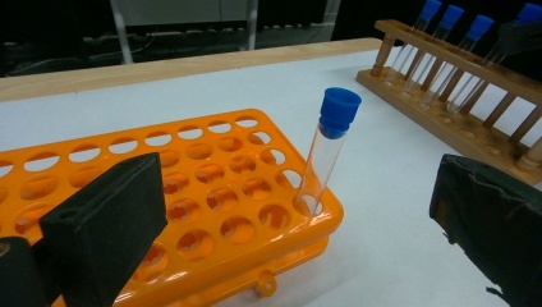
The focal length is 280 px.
point 216,216 z distance from camera (centimetres) = 15.2
proximity winner point 306,96 vs point 321,288 = point 321,288
point 9,205 ↔ point 321,288 distance (centimetres) = 18.2
more distant: point 123,175 or point 325,291 = point 325,291
point 9,205 distance from viewpoint (centimetres) = 14.3
Euclidean point 306,96–point 123,175 (centimetres) = 30.9
point 485,238 distance from lens (centimetres) = 6.9
Euclidean point 325,291–point 485,238 (centimetres) = 12.9
